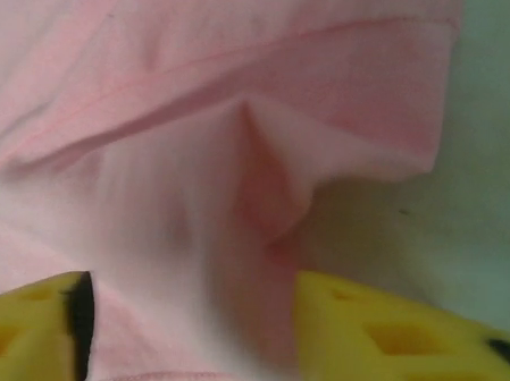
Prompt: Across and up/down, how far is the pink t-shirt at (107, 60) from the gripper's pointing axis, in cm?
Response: 2.8cm left, 2.6cm up.

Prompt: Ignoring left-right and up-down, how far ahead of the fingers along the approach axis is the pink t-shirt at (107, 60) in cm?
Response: Roughly 7.7cm.

